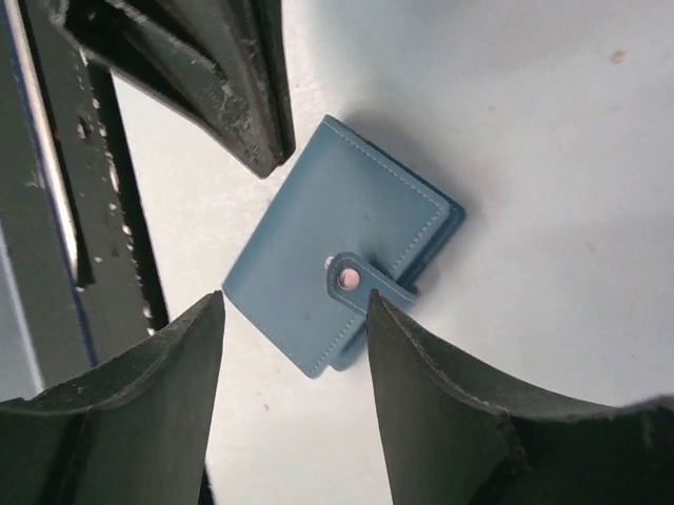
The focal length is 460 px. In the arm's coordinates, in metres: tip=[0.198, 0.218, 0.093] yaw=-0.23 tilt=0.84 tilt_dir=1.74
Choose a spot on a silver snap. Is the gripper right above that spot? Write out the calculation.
Silver snap: pixel (349, 278)
Where the gripper would land: (348, 273)
Offset right in the image ≈ 0.000 m
Offset up in the image ≈ -0.002 m
Image right, in the arm's axes = (cos(yaw), sin(yaw)) = (cos(-0.23), sin(-0.23)) = (0.974, -0.228)
Image up, in the arm's axes = (-sin(yaw), cos(yaw)) = (0.228, 0.974)
Move = offset right × image right + offset up × image up = 0.000 × (0.974, -0.228) + (-0.002) × (0.228, 0.974) = (0.000, -0.002) m
Target = tip + move = (0.198, 0.218) + (0.000, -0.002) = (0.198, 0.216) m
Length of the move = √(0.000² + (-0.002)²) = 0.002 m
Lined up (within 0.02 m)? 0.002 < 0.02, so yes
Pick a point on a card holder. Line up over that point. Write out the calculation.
Card holder: pixel (358, 225)
Where the gripper would land: (348, 273)
Offset right in the image ≈ 0.002 m
Offset up in the image ≈ 0.021 m
Image right, in the arm's axes = (cos(yaw), sin(yaw)) = (cos(-0.23), sin(-0.23)) = (0.974, -0.228)
Image up, in the arm's axes = (-sin(yaw), cos(yaw)) = (0.228, 0.974)
Move = offset right × image right + offset up × image up = 0.002 × (0.974, -0.228) + 0.021 × (0.228, 0.974) = (0.007, 0.020) m
Target = tip + move = (0.198, 0.218) + (0.007, 0.020) = (0.205, 0.238) m
Length of the move = √(0.007² + 0.020²) = 0.021 m
Lined up before moving (within 0.02 m)? 0.021 ≥ 0.02, so no
